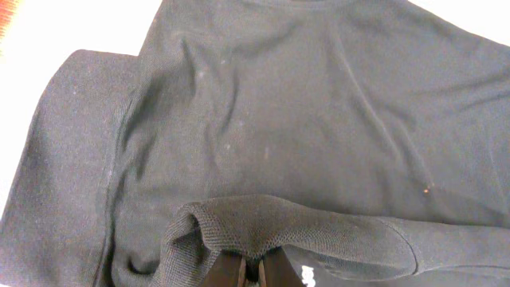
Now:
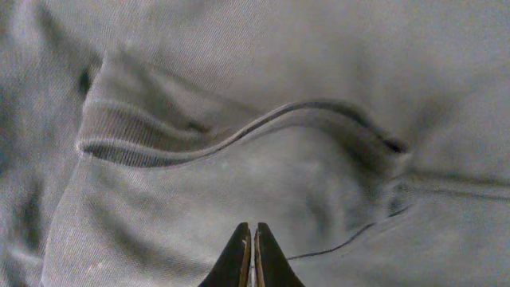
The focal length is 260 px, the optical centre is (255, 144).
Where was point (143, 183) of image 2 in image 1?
[157, 156]
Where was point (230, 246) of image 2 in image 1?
on the gripper
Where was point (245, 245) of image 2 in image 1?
on the gripper
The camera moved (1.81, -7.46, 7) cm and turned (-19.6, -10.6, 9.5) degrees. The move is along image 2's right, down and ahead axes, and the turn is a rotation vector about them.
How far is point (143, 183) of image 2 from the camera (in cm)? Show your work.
Same point in image 1: (157, 156)
Lens distortion: small
Without the rotation = (157, 156) rotated by (19.6, 10.6, -9.5) degrees = (203, 79)
Parallax in y = 79 - 183 = -104 px
Pixels from centre = 79 - 144 = -65 px
Depth = (focal length * move down - pixels from centre * move ahead) / parallax = (260 * (-7.46) - (-65) * 7) / (-104) = (-1939.6 - (-455)) / (-104) = -1484.6 / (-104) = 14.3 cm
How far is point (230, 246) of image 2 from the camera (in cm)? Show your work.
Same point in image 1: it moves with the camera, so can't triangulate
Estimated depth ~ 7.3 cm
